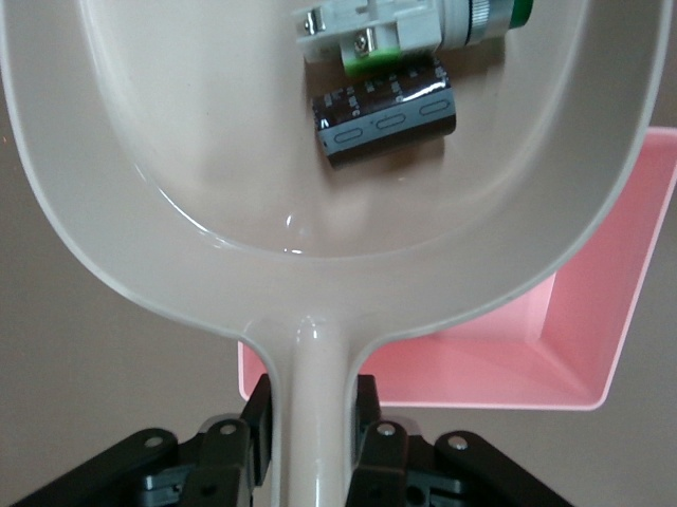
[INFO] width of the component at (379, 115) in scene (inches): 1.3
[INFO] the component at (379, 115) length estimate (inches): 2.3
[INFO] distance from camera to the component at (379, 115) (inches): 7.0
